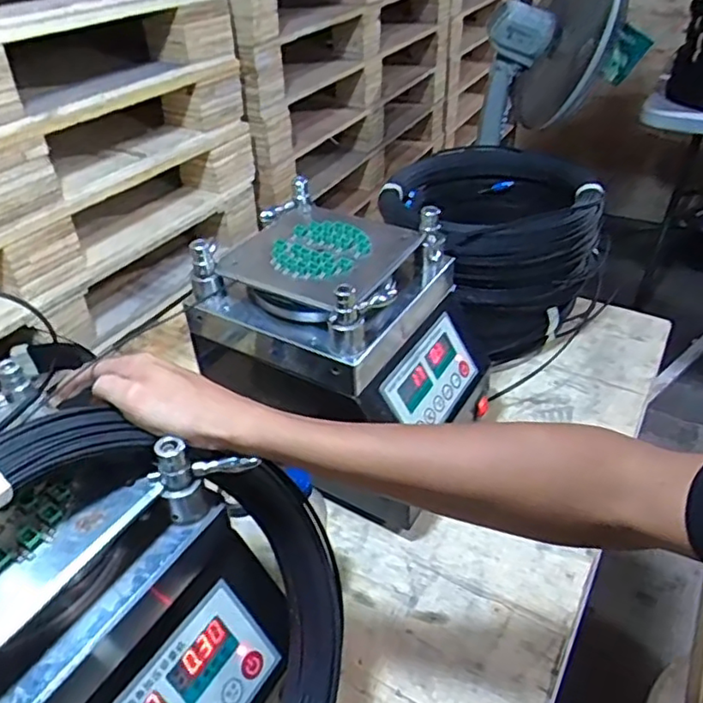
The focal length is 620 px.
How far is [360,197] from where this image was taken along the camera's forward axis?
1.817 m

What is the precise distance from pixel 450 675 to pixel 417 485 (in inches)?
11.45

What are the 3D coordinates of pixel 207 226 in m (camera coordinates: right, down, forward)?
(-0.309, -0.266, 1.320)

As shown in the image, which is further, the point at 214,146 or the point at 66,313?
the point at 214,146

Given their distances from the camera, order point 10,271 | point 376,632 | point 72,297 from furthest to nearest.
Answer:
point 72,297, point 10,271, point 376,632

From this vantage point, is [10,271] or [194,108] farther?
[194,108]

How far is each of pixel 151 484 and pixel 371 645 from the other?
312mm

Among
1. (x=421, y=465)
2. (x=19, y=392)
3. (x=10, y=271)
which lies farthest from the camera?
(x=10, y=271)

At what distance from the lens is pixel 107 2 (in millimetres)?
942

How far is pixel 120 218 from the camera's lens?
124.8 cm

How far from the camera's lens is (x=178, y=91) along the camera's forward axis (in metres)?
1.132

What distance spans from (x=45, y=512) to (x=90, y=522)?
30mm

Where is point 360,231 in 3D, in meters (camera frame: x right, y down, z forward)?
(0.010, -0.132, 0.679)

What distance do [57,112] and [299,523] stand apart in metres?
0.776

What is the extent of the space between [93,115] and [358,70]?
2.785 feet

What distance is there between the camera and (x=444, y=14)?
1893mm

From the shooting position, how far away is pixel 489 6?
2.344 meters

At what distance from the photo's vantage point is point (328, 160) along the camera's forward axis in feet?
5.488

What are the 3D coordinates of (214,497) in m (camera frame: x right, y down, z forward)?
(-0.101, 0.108, 0.457)

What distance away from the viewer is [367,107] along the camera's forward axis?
169.9 centimetres

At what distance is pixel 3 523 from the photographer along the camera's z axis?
1.325 ft

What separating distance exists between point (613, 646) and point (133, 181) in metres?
1.283

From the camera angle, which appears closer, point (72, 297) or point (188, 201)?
point (72, 297)
